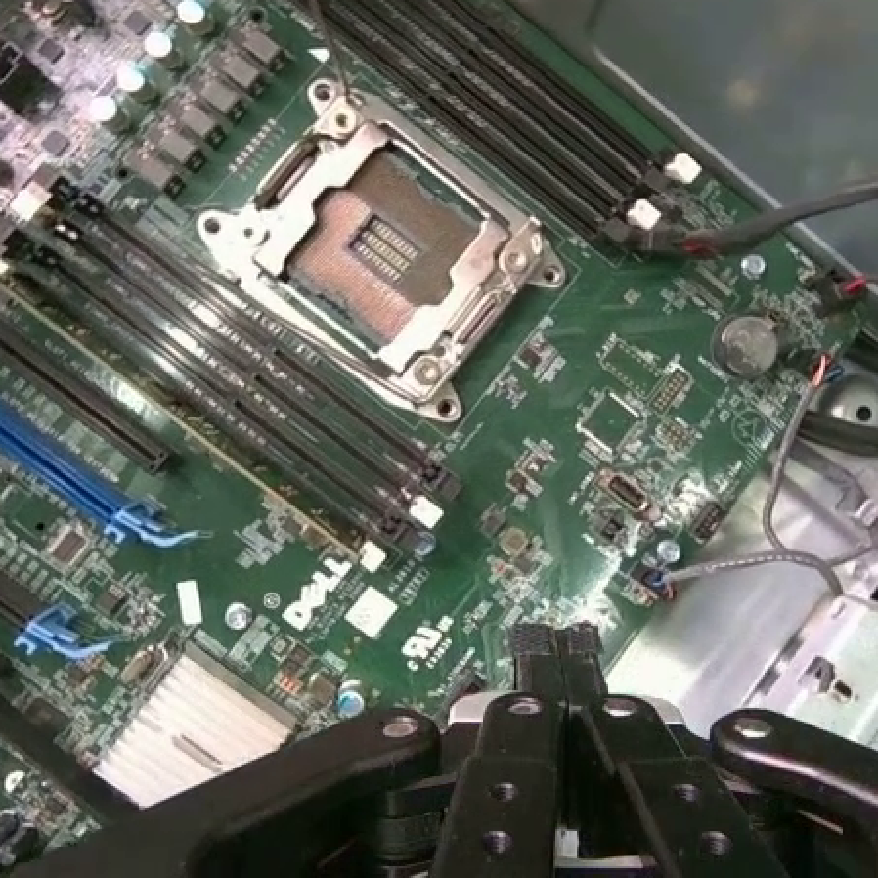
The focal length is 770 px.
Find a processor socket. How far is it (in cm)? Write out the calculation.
Location: (372, 241)
Opposite edges: (276, 166), (486, 329)
Apparent size = √((486 − 276)² + (329 − 166)²) = 266 px
Physical size ≈ 8.4 cm
Depth = focal length × physical size ÷ apparent size = 770 × 8.4 ÷ 266 = 24.3 cm
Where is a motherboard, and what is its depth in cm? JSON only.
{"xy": [294, 384], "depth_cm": 24.6}
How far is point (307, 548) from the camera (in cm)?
24.6
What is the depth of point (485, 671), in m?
0.251
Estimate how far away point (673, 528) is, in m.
0.259
